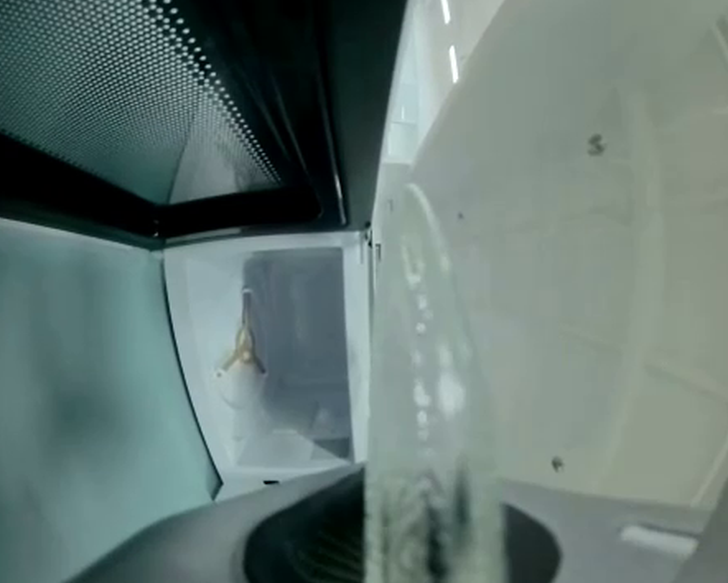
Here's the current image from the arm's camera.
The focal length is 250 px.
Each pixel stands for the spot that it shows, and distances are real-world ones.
### Point 294,443 from point 308,366, distance? No need to be exact.
0.21 m.

### What's the depth to point 308,366? No need to be exact.
0.54 m.

### Depth estimate for point 294,443, please. No need to be exact.
0.34 m.

